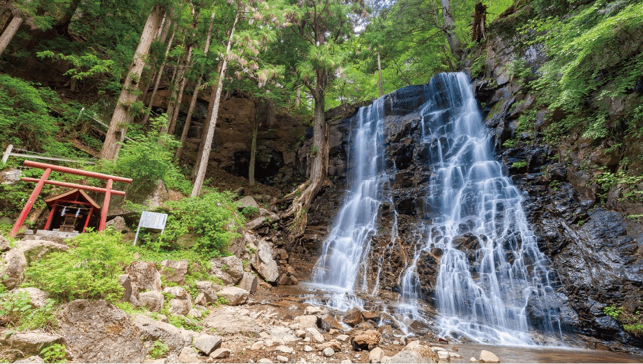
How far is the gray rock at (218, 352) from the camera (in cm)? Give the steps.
Opposite edges: (209, 354), (230, 352)
Actual size ≈ 28.9 cm
Size in the image = sqrt((230 - 209)^2 + (354 - 352)^2) = 21 px
Focal length ≈ 260 px
Distance = focal length * actual size / size in the image = 260 * 28.9 / 21 = 357.8 cm
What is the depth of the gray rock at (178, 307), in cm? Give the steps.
Opposite edges: (168, 309), (189, 309)
Actual size ≈ 38.1 cm
Size in the image = 189 - 168 = 21 px
Distance = focal length * actual size / size in the image = 260 * 38.1 / 21 = 471.7 cm
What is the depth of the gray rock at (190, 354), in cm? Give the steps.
Opposite edges: (178, 356), (199, 356)
Actual size ≈ 27.1 cm
Size in the image = 199 - 178 = 21 px
Distance = focal length * actual size / size in the image = 260 * 27.1 / 21 = 335.5 cm
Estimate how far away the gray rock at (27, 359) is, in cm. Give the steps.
Opposite edges: (14, 361), (44, 362)
Actual size ≈ 29.6 cm
Size in the image = sqrt((44 - 14)^2 + (362 - 361)^2) = 30 px
Distance = focal length * actual size / size in the image = 260 * 29.6 / 30 = 256.5 cm
